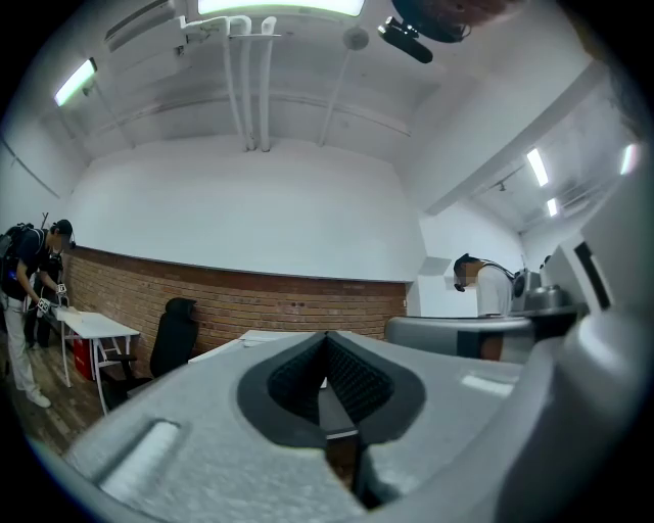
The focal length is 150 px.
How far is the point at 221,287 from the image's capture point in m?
1.14

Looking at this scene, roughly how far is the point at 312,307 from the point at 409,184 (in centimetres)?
180.8

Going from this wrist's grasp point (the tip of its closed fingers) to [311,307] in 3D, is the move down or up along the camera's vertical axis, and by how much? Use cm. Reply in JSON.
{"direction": "down", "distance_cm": 37.3}

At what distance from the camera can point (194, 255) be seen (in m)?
1.03

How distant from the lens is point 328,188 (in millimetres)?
1519

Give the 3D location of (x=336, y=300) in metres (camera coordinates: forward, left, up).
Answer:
(1.343, -0.094, -0.382)

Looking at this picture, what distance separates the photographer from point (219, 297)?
1117mm

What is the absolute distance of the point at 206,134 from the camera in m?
1.38

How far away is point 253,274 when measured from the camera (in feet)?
4.08

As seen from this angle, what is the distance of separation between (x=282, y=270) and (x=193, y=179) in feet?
4.52

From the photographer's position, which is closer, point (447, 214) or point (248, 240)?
point (248, 240)

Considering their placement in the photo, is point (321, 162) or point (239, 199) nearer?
point (239, 199)

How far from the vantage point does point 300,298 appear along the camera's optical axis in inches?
50.32

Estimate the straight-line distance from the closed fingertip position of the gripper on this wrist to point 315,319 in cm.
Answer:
123.8

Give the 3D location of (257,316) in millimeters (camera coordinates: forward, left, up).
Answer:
(1153, 563, -475)

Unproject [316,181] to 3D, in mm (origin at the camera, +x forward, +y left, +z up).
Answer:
(1509, 103, 803)

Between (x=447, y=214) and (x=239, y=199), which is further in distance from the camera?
(x=447, y=214)

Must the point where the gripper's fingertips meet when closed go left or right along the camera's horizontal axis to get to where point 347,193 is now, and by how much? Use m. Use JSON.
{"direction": "right", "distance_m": 0.223}

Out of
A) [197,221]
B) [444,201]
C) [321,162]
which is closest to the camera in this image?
[197,221]

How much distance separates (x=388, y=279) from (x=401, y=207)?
924mm

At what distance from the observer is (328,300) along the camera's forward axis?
4.351 ft

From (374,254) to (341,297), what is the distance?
1.651ft

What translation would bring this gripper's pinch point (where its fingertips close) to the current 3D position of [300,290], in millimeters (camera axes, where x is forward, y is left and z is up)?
(1188, 225, -227)

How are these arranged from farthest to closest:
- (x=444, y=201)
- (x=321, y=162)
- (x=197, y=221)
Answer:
(x=321, y=162)
(x=444, y=201)
(x=197, y=221)

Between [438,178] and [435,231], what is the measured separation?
55.3cm

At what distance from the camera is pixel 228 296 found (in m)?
1.14

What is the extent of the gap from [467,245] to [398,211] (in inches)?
44.50
